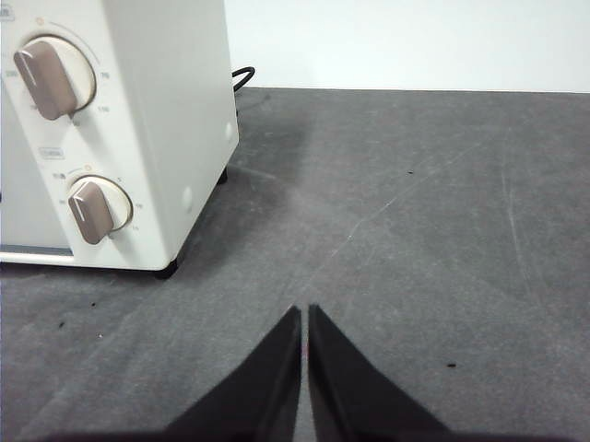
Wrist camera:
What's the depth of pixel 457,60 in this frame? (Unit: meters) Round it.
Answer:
Estimated at 0.64 m.
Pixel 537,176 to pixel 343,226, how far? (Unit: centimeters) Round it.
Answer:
It comes to 23 cm.
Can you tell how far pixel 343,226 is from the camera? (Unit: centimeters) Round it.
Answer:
Its depth is about 36 cm.
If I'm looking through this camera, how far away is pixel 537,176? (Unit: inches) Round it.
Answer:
The camera is 17 in from pixel 537,176.
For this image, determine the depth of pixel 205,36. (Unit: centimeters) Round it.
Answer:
Estimated at 31 cm.
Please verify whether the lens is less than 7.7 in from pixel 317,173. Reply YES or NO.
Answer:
NO
